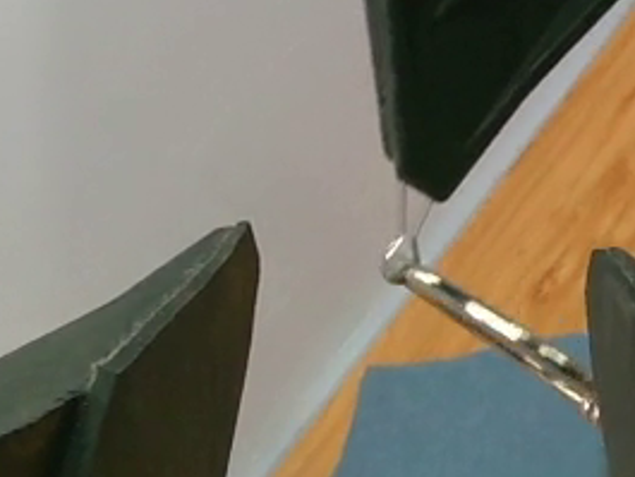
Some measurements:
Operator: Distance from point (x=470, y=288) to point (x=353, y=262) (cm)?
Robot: roughly 11.9 cm
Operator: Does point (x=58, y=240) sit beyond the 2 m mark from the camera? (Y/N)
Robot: N
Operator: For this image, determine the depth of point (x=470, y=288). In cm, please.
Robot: roughly 83.2 cm
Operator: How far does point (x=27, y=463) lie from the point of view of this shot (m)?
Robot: roughly 0.066 m
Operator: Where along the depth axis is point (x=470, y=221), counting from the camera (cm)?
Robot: roughly 90.4 cm
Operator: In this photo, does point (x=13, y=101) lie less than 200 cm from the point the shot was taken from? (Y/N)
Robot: Y
